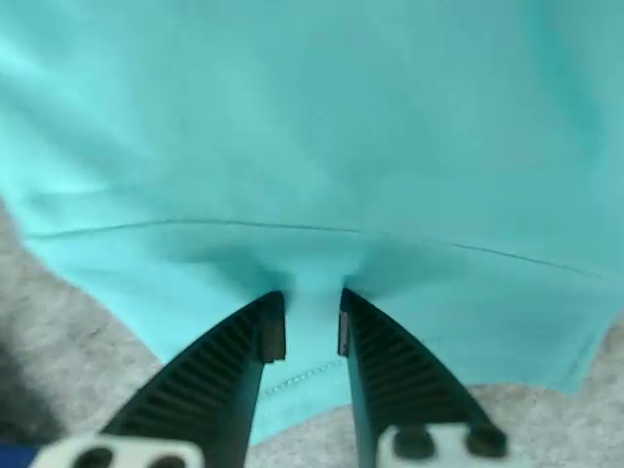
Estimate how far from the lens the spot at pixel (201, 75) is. 3.6 in
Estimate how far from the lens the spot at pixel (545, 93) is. 3.8 in
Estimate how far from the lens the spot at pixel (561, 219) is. 4.6 in
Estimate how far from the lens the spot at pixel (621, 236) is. 4.8 in
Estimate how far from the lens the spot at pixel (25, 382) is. 5.6 in
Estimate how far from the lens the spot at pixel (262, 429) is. 6.3 in
